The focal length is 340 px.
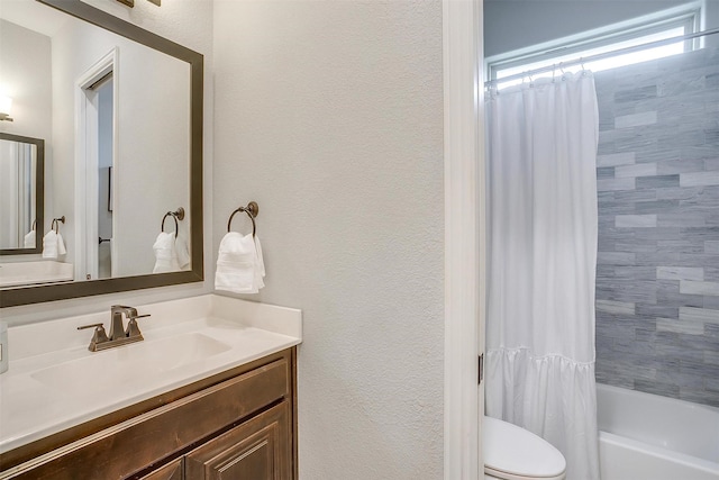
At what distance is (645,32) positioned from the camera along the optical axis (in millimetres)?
1908

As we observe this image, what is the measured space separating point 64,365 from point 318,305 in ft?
2.32

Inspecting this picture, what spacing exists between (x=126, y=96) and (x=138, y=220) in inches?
17.3

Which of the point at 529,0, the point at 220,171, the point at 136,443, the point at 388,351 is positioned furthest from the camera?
the point at 529,0

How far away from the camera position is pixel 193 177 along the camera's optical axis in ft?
4.50

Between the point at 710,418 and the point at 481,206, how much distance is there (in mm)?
2001

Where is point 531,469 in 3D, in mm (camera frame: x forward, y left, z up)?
(1225, -629, -835)

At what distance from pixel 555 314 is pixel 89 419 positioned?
184 cm

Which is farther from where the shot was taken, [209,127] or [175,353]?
[209,127]

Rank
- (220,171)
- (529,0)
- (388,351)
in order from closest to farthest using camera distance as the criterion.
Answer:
(388,351) → (220,171) → (529,0)

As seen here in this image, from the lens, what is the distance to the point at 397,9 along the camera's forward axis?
36.6 inches

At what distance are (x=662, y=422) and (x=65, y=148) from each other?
9.91 ft

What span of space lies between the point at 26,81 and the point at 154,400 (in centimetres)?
98

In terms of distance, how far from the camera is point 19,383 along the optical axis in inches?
31.6

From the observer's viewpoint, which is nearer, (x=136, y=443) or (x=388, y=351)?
(x=136, y=443)

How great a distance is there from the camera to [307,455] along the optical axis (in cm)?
114

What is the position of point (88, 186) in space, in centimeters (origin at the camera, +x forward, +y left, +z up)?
(110, 89, 18)

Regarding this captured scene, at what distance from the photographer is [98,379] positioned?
96 cm

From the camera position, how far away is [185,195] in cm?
135

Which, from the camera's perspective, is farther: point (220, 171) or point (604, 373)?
point (604, 373)

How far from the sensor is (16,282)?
945mm

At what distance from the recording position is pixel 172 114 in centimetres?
130

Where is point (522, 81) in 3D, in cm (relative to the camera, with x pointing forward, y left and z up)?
(187, -91, 88)
